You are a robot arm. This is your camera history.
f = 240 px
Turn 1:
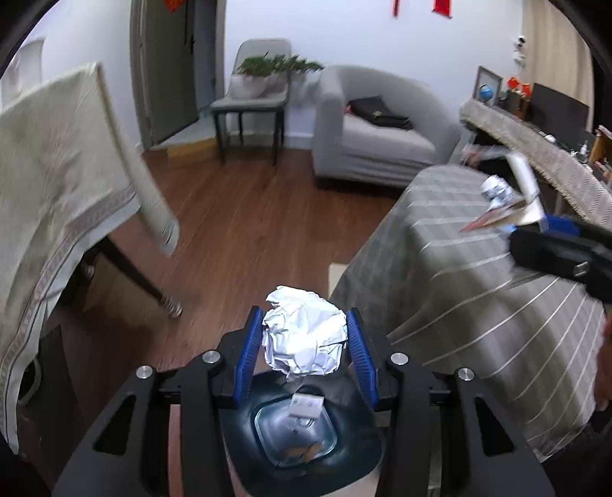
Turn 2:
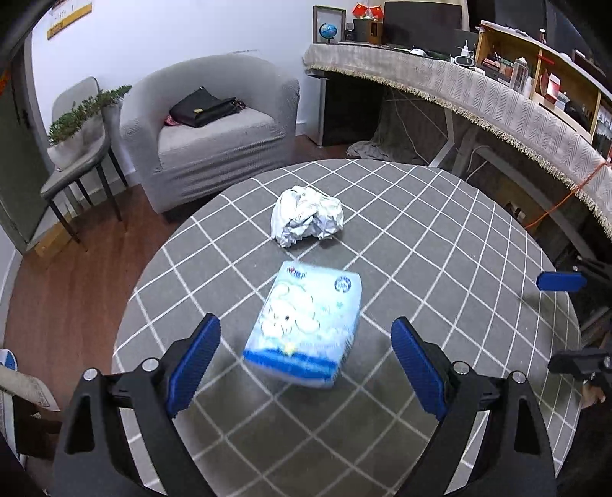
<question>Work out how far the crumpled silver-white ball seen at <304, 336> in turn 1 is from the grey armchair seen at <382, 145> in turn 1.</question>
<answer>The Euclidean distance from the crumpled silver-white ball seen at <304, 336> in turn 1 to the grey armchair seen at <382, 145> in turn 1 measures 41.9 inches.</answer>
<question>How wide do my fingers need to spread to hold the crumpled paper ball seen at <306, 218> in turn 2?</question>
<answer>Side to side, the width of the crumpled paper ball seen at <306, 218> in turn 2 is about 2.3 inches.</answer>
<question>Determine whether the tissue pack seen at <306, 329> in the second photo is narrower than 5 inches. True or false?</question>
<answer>True.</answer>
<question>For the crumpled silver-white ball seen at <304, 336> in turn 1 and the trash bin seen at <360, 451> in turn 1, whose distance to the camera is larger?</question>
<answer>Of the crumpled silver-white ball seen at <304, 336> in turn 1 and the trash bin seen at <360, 451> in turn 1, the more remote from the camera is the trash bin.</answer>
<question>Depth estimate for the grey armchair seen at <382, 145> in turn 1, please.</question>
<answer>The image puts the grey armchair seen at <382, 145> in turn 1 at a depth of 37.5 inches.</answer>
